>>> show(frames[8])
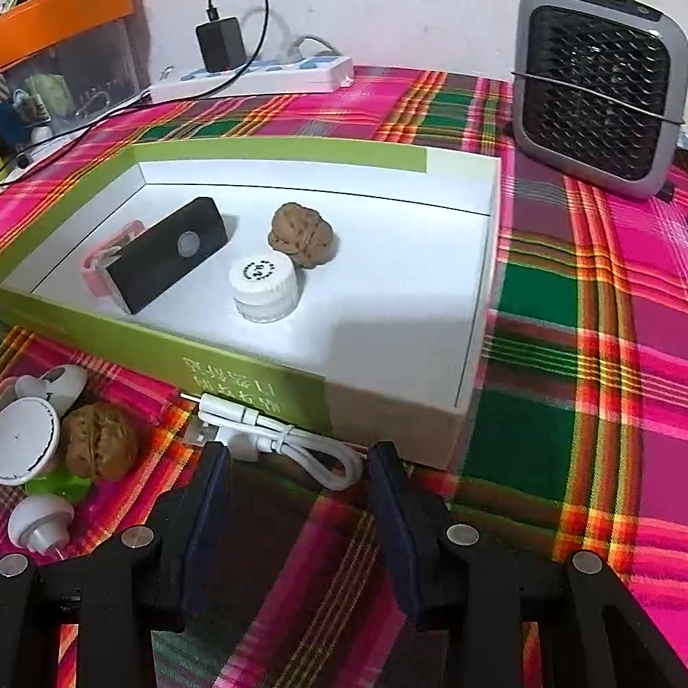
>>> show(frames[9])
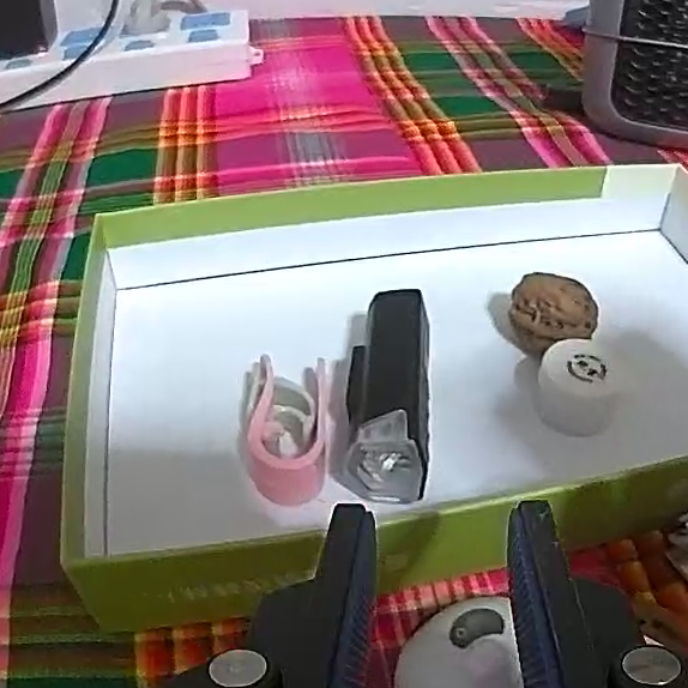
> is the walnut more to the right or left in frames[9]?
right
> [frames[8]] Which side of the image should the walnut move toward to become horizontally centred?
right
